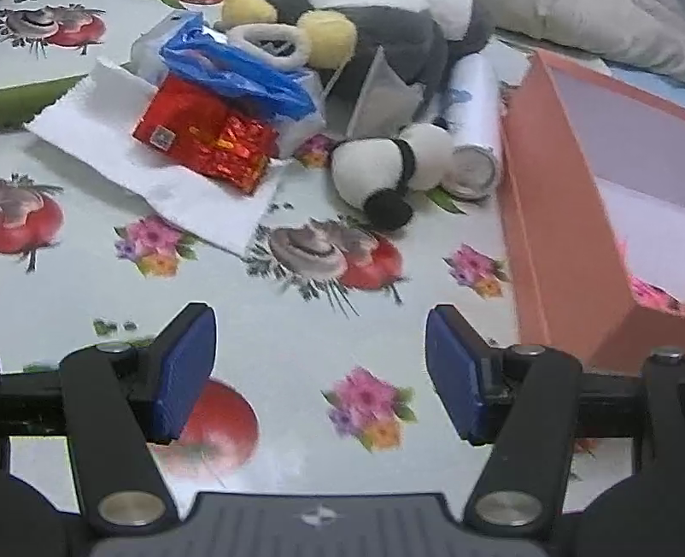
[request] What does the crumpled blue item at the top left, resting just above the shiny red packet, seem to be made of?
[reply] thin plastic
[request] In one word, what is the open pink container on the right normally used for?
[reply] storage
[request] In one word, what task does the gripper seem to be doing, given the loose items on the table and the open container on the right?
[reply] tidying
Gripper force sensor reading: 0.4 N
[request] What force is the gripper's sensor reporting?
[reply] 0.4 N
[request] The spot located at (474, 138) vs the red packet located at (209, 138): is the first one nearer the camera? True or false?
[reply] False.
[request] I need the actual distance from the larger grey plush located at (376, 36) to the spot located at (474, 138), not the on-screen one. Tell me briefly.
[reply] Just about 12.5 centimeters.
